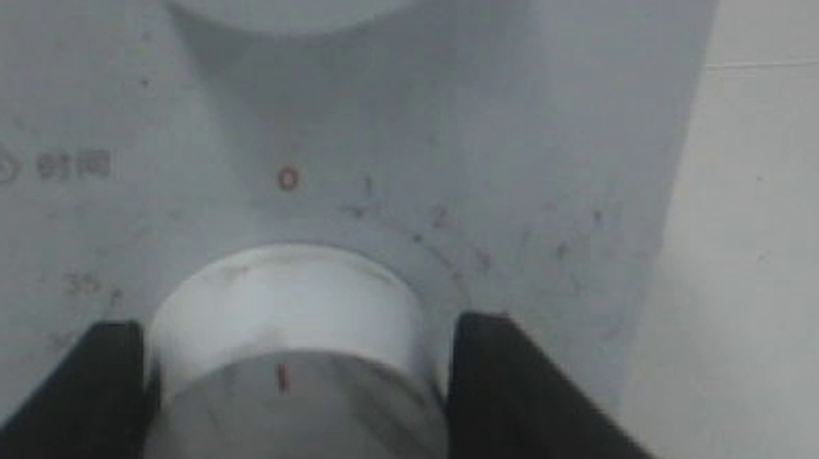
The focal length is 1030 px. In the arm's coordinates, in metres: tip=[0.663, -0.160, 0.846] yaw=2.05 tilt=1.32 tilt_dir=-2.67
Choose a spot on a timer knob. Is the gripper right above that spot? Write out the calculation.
Timer knob: at (294, 445)
Going straight down, the gripper lands at: (291, 393)
Error right in the picture ≈ 0.001 m
Error up in the picture ≈ -0.004 m
Picture right, in the arm's axes = (cos(yaw), sin(yaw)) = (cos(2.05), sin(2.05)) = (-0.461, 0.887)
Picture up, in the arm's axes = (-sin(yaw), cos(yaw)) = (-0.887, -0.461)
Move = error right * picture right + error up * picture up = 0.001 * (-0.461, 0.887) + (-0.004) * (-0.887, -0.461) = (0.003, 0.003) m
Target = tip + move = (0.663, -0.160) + (0.003, 0.003) = (0.666, -0.157) m
Length of the move = sqrt(0.003^2 + 0.003^2) = 0.004 m
Lined up (within 0.02 m)? 0.004 < 0.02, so yes
